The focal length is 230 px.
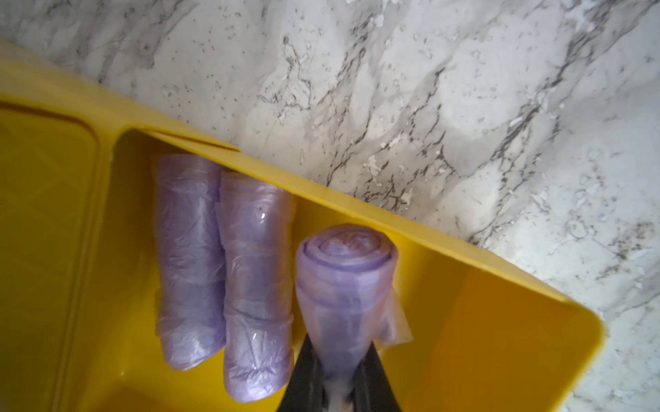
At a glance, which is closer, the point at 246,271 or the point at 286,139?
the point at 246,271

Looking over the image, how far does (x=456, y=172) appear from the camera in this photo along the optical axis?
0.415 feet

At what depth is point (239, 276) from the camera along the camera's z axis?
107mm

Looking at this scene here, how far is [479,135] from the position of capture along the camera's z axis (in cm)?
12.2

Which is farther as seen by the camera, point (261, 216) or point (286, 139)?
point (286, 139)

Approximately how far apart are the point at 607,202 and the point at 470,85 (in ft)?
0.294

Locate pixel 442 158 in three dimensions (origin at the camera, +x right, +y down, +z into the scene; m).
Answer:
(0.060, -0.027, 0.126)

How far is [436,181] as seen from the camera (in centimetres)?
12.9

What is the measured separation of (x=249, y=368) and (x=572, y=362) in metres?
0.127

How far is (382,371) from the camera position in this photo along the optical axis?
0.070m

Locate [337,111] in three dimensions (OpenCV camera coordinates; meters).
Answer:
(0.003, -0.052, 0.131)

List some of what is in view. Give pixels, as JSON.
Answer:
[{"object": "yellow drawer", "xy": [356, 209]}, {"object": "lilac roll", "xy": [345, 271]}]

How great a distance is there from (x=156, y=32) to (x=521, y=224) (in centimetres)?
23.6

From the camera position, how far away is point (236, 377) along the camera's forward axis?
117 mm

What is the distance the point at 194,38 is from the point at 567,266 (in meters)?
0.244

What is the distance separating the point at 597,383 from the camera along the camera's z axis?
131mm

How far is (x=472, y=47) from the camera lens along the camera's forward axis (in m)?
0.117
